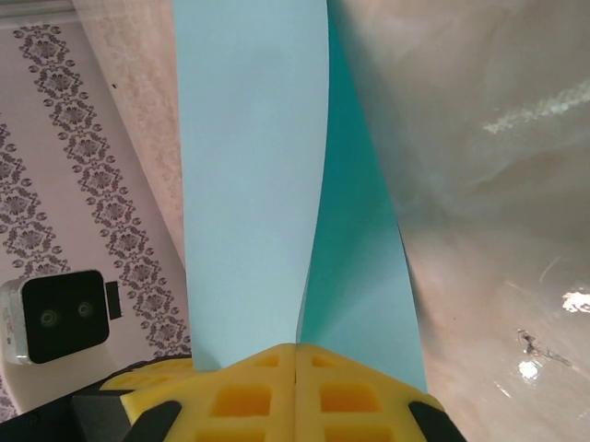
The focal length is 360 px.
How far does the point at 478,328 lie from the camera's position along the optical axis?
0.362 feet

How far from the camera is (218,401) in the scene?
0.222ft

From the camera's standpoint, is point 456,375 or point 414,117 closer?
point 414,117

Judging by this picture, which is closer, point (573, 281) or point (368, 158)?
point (573, 281)

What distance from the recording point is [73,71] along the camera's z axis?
610mm

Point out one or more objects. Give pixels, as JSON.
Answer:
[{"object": "paper", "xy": [253, 185]}]

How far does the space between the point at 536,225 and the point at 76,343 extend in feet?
0.658

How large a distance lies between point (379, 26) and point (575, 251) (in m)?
0.076

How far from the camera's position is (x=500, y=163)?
86 millimetres

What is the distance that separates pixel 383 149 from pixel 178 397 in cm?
9.1

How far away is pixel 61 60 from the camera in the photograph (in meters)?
0.604

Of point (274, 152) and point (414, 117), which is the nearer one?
point (414, 117)

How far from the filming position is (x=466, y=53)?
0.273 ft

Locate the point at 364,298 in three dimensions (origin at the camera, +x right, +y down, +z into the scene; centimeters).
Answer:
(2.8, 3.0, 14.5)

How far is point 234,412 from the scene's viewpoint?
0.071 m

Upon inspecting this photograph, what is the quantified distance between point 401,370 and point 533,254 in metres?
0.080

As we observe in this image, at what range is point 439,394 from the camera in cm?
14.0

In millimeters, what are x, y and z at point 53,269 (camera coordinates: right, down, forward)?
(-395, 73, 587)
